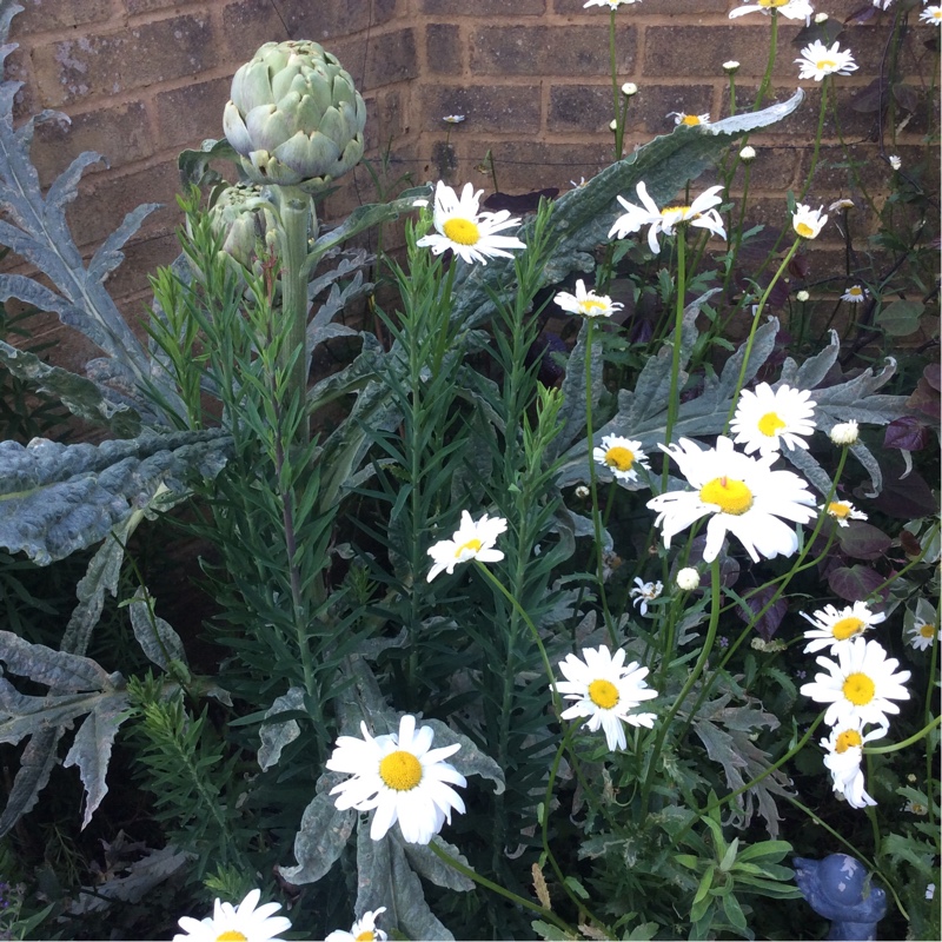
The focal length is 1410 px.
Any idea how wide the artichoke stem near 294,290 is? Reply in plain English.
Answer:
Something like 1.7 centimeters.
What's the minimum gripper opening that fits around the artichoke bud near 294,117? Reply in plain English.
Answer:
I'd put it at 10.6 centimeters.
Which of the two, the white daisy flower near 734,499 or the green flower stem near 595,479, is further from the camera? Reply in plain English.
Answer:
My answer is the green flower stem.
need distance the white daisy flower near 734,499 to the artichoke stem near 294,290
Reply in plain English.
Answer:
Close to 39.6 centimeters.
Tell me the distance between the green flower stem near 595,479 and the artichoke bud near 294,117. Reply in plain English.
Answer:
Approximately 33.1 centimeters.
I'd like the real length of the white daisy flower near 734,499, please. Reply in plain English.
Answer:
9.7 centimeters.
